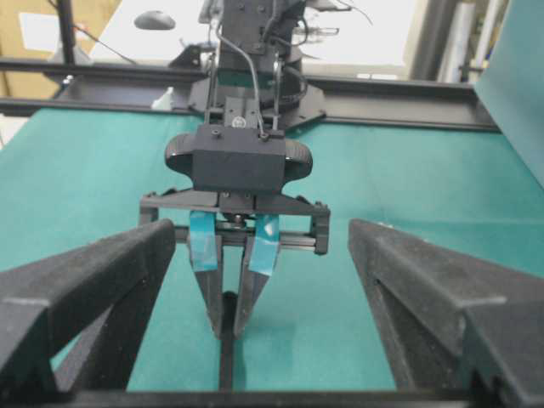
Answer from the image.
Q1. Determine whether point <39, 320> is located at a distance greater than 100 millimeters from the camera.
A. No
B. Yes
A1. A

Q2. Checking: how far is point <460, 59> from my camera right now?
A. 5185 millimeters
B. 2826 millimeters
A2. B

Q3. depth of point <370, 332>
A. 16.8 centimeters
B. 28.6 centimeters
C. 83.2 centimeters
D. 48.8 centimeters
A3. D

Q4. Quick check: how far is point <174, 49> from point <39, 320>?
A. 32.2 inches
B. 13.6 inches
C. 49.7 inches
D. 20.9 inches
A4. C

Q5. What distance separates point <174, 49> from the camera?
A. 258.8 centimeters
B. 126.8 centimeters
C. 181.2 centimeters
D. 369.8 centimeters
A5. B

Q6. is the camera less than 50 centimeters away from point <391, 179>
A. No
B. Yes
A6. A

